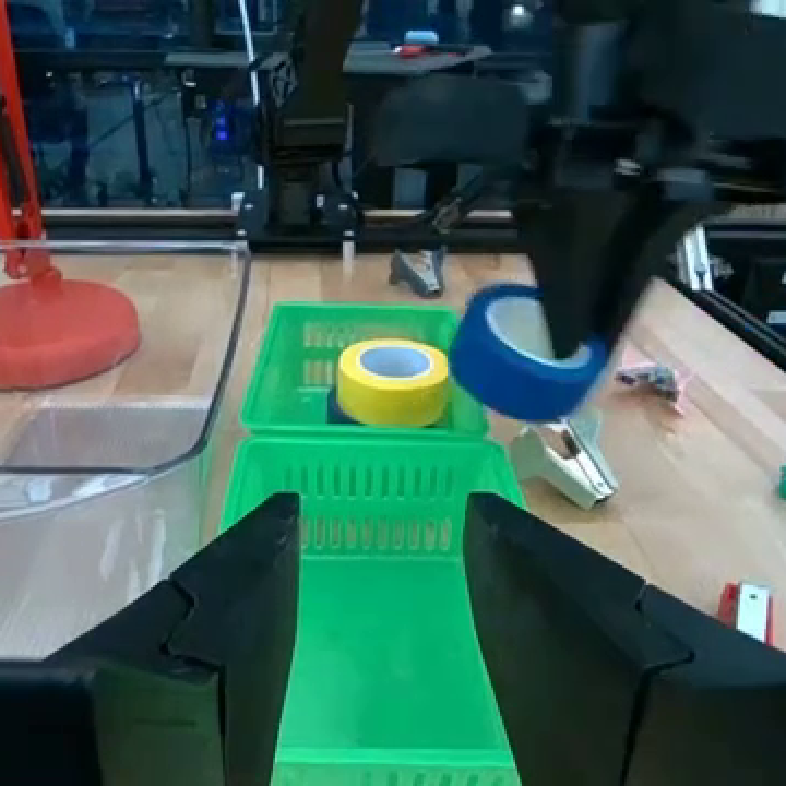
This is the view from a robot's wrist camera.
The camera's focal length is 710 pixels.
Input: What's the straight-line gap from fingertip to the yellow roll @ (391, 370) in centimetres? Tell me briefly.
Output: Around 28.3 cm to the yellow roll @ (391, 370).
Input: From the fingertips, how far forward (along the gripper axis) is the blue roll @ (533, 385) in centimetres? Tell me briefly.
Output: About 17.4 cm.
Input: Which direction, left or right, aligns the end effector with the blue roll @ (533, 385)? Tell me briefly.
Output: Right!
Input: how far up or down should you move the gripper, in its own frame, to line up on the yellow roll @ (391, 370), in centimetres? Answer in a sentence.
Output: It's 6.1 cm down.
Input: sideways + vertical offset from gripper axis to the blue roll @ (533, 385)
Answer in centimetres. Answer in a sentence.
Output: Go 7.8 cm right and 3.6 cm down.
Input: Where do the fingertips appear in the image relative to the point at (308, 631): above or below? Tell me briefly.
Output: The fingertips appear above the point at (308, 631) in the image.
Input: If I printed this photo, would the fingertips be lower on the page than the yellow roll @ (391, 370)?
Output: Yes.
